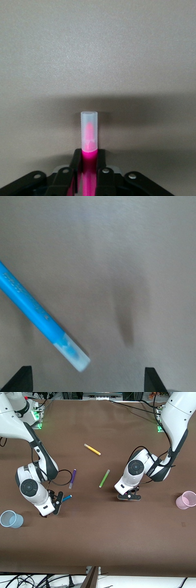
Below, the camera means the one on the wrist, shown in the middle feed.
The range from the camera to pixel (168,239) is 159 mm.
Looking through the camera, the blue marker at pixel (28,306) is about 159 mm away.
Pixel (78,334) sits 173 mm from the camera.
From the lens, pixel (76,268) is about 165 mm away.
Looking through the camera, pixel (23,299) is about 158 mm away.
